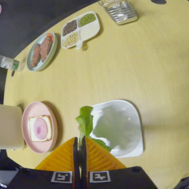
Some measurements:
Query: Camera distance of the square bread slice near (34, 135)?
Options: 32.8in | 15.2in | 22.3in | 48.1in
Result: 15.2in
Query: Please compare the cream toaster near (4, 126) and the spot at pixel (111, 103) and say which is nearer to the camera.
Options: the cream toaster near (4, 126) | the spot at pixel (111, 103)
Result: the spot at pixel (111, 103)
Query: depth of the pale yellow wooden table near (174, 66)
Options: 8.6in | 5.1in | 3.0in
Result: 8.6in
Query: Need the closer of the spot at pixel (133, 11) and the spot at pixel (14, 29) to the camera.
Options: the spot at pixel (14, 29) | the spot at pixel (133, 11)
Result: the spot at pixel (133, 11)
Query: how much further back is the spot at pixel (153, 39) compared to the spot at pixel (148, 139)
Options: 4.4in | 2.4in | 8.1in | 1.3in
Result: 1.3in
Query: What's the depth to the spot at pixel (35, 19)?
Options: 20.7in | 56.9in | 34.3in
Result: 20.7in
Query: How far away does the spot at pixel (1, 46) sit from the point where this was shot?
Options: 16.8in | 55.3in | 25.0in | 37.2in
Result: 25.0in
